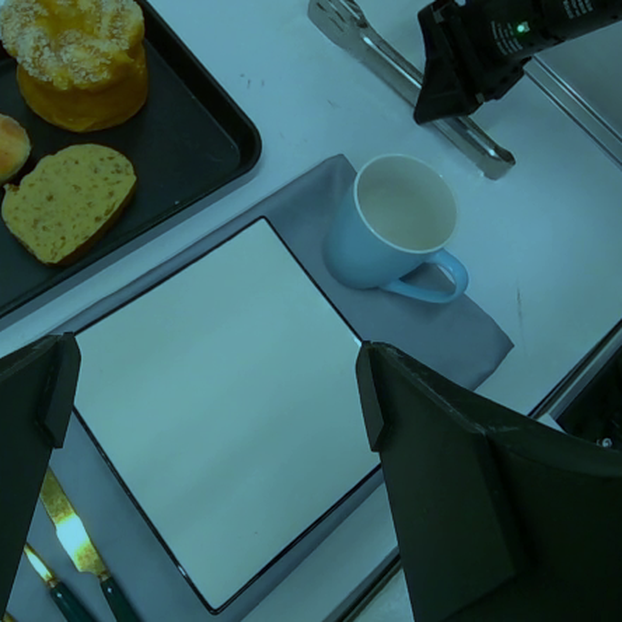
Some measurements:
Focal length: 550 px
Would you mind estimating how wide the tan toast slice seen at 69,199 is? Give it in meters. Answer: 0.110 m
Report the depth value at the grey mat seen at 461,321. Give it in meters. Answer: 0.478 m
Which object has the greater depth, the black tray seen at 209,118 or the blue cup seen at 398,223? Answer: the black tray
